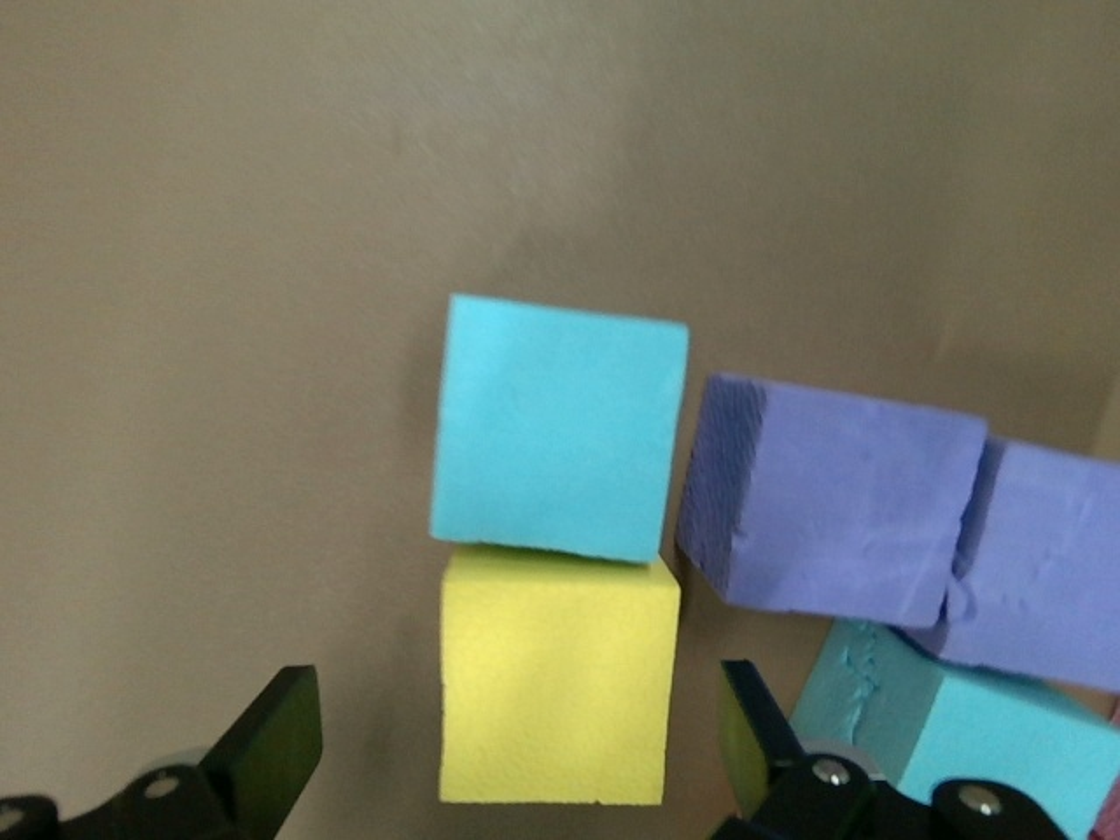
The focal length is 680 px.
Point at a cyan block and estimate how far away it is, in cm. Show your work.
Pixel: (562, 398)
Edges: (543, 548), (570, 309)
Apparent size = sqrt((570 - 543)^2 + (548 - 309)^2) = 241 px
Actual size: about 5.9 cm
Depth = focal length * actual size / apparent size = 680 * 5.9 / 241 = 16.6 cm
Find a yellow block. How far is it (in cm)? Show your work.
Pixel: (557, 643)
Edges: (556, 802), (561, 556)
Apparent size = sqrt((561 - 556)^2 + (802 - 556)^2) = 246 px
Actual size: about 5.9 cm
Depth = focal length * actual size / apparent size = 680 * 5.9 / 246 = 16.3 cm
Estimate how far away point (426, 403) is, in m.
0.224
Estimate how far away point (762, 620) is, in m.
0.240
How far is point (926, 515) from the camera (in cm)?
17.4
